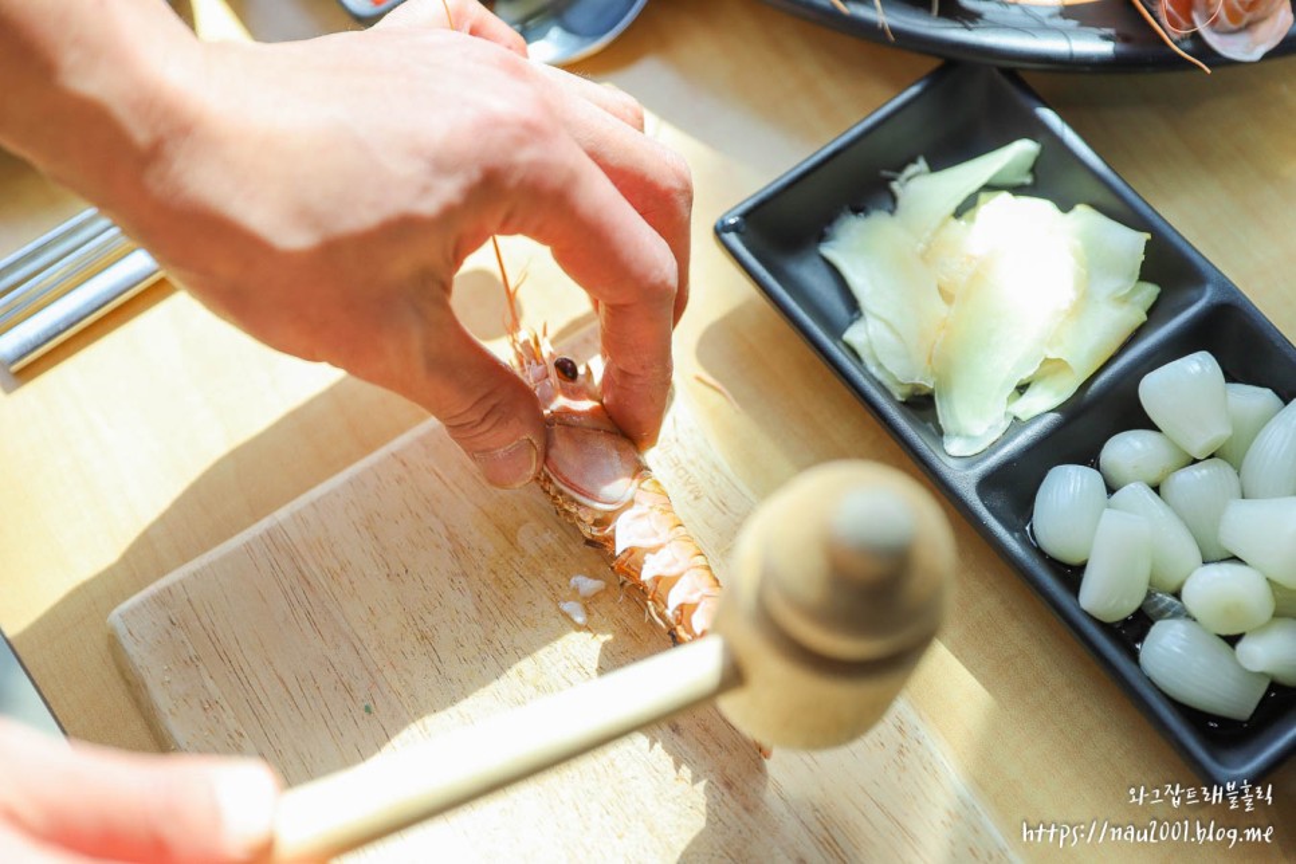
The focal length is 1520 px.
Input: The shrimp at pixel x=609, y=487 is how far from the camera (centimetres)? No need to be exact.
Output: 40 cm
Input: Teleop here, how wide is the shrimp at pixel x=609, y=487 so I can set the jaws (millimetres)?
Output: 25 mm
